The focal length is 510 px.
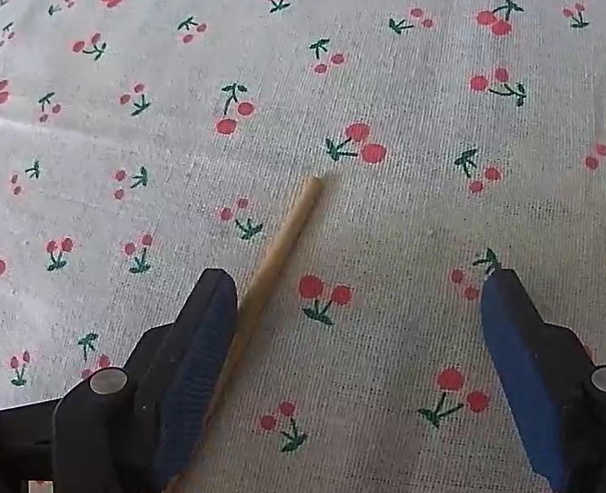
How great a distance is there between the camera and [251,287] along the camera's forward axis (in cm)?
13.6

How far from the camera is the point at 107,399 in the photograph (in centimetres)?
8.0

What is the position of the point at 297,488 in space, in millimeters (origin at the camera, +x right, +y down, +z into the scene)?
(-3, 61, 119)

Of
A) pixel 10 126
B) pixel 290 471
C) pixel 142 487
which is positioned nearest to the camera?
pixel 142 487

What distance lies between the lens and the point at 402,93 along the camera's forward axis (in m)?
0.15

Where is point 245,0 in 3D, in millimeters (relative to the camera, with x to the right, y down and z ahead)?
(-23, -88, 171)

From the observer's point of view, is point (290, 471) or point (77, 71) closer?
point (290, 471)

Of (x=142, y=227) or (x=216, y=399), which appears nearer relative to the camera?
(x=216, y=399)

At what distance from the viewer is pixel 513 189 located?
0.13 metres

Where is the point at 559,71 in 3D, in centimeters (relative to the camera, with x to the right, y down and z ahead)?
(8.0, -5.3, 13.9)

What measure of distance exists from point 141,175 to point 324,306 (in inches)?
2.80

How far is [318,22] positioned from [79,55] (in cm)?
9.7

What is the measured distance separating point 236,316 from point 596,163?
0.356 feet

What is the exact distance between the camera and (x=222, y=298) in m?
0.12

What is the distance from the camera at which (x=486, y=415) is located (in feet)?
0.38

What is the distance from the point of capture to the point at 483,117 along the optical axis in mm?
139

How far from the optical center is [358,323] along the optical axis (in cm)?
12.9

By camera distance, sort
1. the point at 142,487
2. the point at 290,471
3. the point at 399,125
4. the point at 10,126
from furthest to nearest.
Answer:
the point at 10,126 → the point at 399,125 → the point at 290,471 → the point at 142,487

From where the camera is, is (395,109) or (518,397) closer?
(518,397)

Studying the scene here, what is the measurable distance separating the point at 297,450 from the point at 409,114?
99 millimetres

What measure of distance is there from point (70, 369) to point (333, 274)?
8.3cm

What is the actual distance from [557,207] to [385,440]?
7.6cm

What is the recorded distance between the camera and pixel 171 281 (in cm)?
14.2
